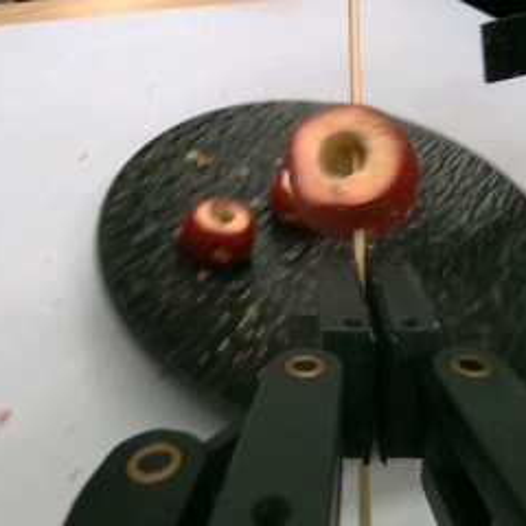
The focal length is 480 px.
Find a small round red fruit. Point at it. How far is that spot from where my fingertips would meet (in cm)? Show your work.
Where the fingertips would meet: pixel (352, 294), depth ~ 11.4 cm
Small round red fruit: pixel (215, 233), depth ~ 18.7 cm
Forward = object depth - fingertip depth = 18.7 - 11.4 = 7.3 cm
Right of the fingertips ~ -4.7 cm
Down from the fingertips ~ -1.9 cm
Distance = sqrt(forward**2 + right**2 + down**2) = sqrt(7.3**2 + (-4.7)**2 + (-1.9)**2) = 8.9 cm
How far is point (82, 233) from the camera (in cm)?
21.3
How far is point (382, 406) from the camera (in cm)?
7.7
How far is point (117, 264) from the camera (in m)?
0.176
